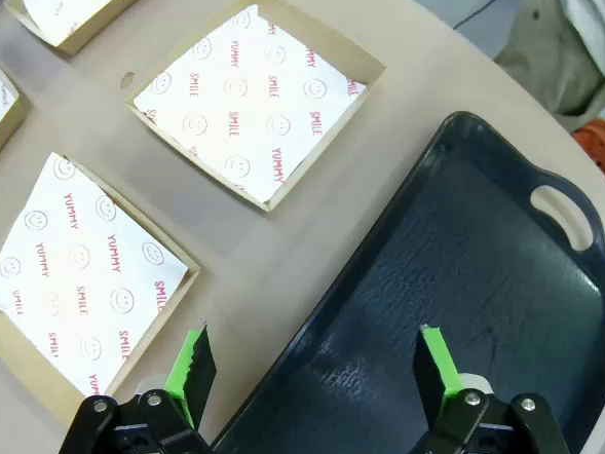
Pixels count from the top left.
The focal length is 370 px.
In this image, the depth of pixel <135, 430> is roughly 8.1 cm.
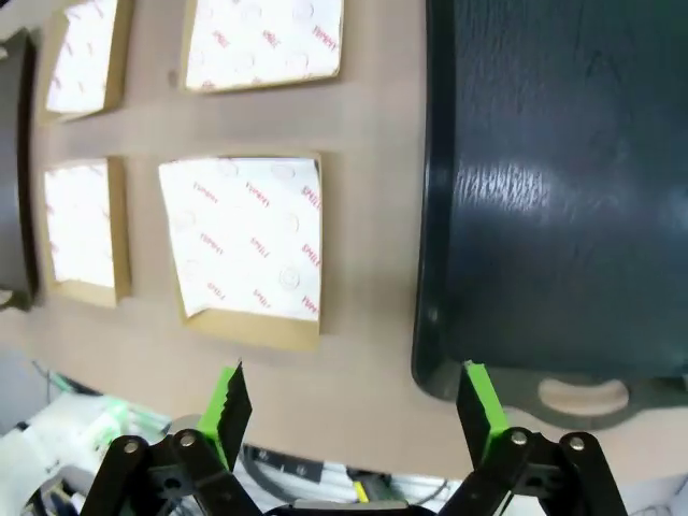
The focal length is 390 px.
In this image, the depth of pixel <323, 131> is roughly 27.5 cm.
